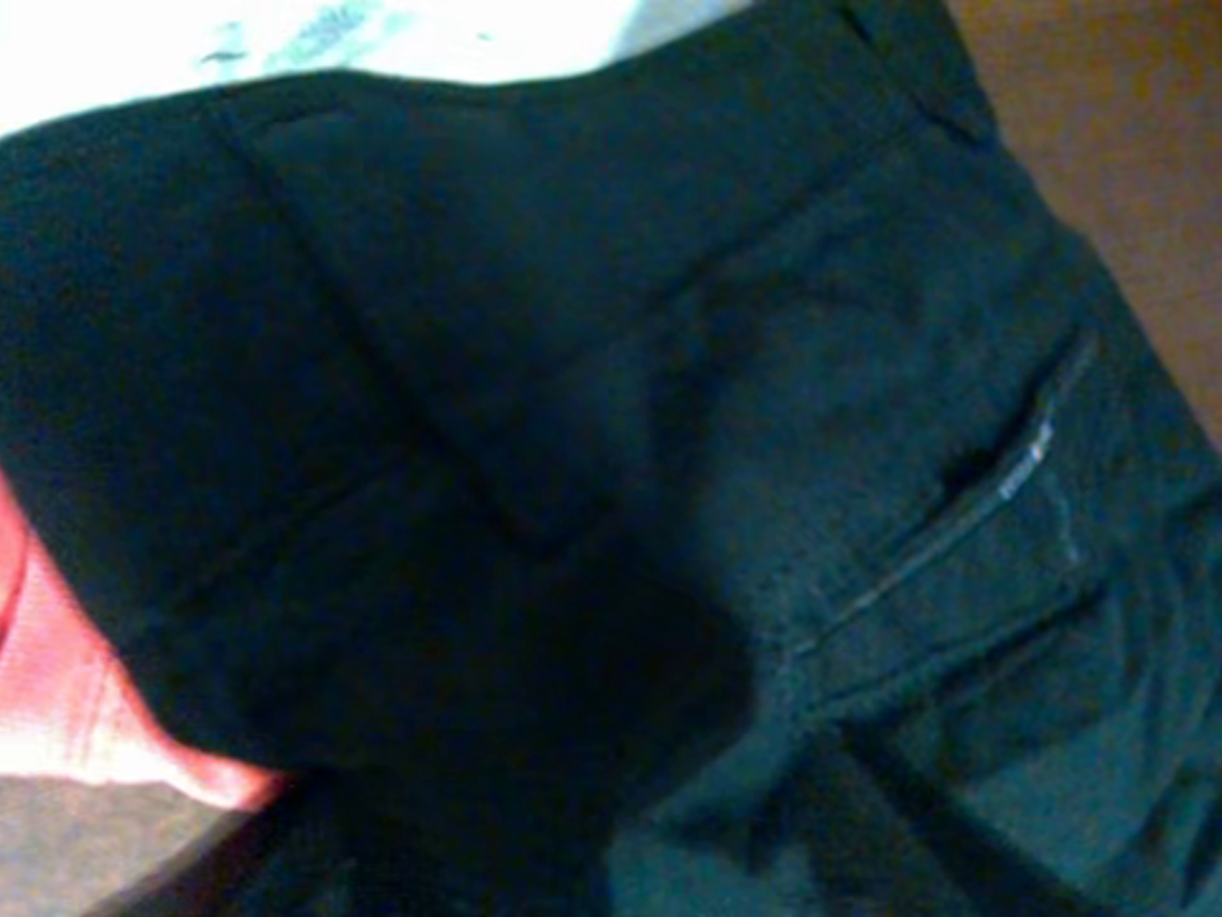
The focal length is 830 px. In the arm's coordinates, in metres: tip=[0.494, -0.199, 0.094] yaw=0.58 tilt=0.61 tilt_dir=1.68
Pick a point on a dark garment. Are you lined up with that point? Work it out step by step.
Dark garment: pixel (612, 462)
Spot straight below the gripper: (467, 650)
Error right in the picture ~ 0.037 m
Error up in the picture ~ 0.046 m
Picture right, in the arm's axes = (cos(yaw), sin(yaw)) = (cos(0.58), sin(0.58)) = (0.836, 0.548)
Picture up, in the arm's axes = (-sin(yaw), cos(yaw)) = (-0.548, 0.836)
Move = error right * picture right + error up * picture up = 0.037 * (0.836, 0.548) + 0.046 * (-0.548, 0.836) = (0.006, 0.059) m
Goal = tip + move = (0.494, -0.199) + (0.006, 0.059) = (0.500, -0.140) m
Length of the move = sqrt(0.006**2 + 0.059**2) = 0.059 m
Lined up (within 0.02 m)? 0.059 >= 0.02, so no
